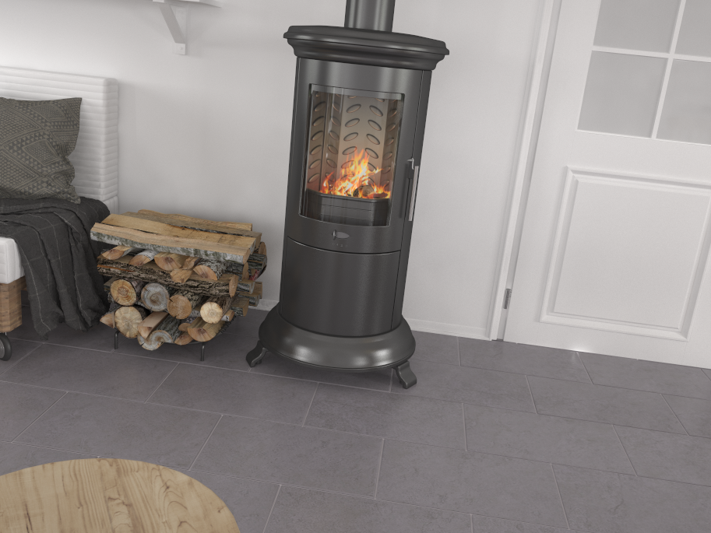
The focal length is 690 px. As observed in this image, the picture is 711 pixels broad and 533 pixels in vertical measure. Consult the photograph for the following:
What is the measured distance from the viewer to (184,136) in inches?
112

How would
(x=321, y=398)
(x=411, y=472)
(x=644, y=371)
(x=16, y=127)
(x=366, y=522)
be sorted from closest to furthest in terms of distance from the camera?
(x=366, y=522) < (x=411, y=472) < (x=321, y=398) < (x=16, y=127) < (x=644, y=371)

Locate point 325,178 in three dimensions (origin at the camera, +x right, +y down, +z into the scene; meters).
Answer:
(-0.10, -0.29, 2.24)

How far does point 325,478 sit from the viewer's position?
1885 millimetres

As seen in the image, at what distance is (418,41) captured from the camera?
210 centimetres

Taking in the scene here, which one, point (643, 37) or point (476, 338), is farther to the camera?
point (476, 338)

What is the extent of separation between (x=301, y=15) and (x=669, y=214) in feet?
5.38

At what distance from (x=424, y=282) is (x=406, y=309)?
0.47 feet

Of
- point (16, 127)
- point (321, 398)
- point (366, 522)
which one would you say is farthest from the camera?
point (16, 127)

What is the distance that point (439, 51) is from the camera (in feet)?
7.11

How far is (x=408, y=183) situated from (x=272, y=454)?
3.19 feet

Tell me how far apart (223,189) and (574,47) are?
150 cm

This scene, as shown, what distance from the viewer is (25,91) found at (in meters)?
2.74

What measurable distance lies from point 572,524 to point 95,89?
229 cm

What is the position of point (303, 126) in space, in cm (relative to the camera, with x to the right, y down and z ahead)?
(-17, -46, 225)

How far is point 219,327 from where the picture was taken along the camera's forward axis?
99.5 inches

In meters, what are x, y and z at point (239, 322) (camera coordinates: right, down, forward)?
(-0.48, 0.23, 2.86)

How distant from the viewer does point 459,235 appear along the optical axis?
112 inches

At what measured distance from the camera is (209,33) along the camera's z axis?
272 centimetres

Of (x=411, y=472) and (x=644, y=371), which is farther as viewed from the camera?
(x=644, y=371)

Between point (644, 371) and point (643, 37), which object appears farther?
point (644, 371)

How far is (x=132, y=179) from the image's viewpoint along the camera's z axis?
2.93 meters

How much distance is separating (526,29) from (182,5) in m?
1.32
